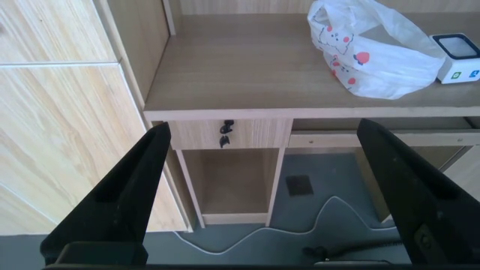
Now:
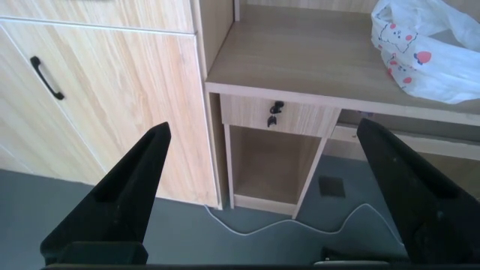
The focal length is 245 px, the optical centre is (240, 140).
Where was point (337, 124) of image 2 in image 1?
[292, 132]
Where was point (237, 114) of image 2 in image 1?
[187, 138]
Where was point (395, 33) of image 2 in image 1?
[333, 35]
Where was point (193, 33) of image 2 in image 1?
[116, 61]
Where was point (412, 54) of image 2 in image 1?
[351, 55]
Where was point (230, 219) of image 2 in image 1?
[203, 240]
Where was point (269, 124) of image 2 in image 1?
[222, 145]
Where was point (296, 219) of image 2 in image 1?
[270, 226]
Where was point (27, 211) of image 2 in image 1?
out of view
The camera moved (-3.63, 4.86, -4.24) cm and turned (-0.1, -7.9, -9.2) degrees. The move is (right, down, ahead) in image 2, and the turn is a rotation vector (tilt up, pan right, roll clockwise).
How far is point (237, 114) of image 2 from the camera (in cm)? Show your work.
In image 1: (187, 138)
Lens distortion: small
Without the rotation = (187, 138) rotated by (0.1, 7.9, 9.2) degrees = (222, 132)
Disparity in y = 132 − 114 = 18 px
Pixels from centre = 132 − 140 = -8 px
Depth = (focal length × move down − pixels from centre × move ahead) / disparity = (245 × 4.86 − (-8) × (-4.24)) / 18 = (1190.7 − 33.92) / 18 = 1156.78 / 18 = 64.3 cm
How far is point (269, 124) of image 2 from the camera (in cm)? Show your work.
In image 1: (222, 145)
Lens distortion: small
Without the rotation = (222, 145) rotated by (0.1, 7.9, 9.2) degrees = (255, 144)
Disparity in y = 144 − 124 = 20 px
Pixels from centre = 144 − 140 = 4 px
Depth = (focal length × move down − pixels from centre × move ahead) / disparity = (245 × 4.86 − 4 × (-4.24)) / 20 = (1190.7 − (-16.96)) / 20 = 1207.66 / 20 = 60.4 cm
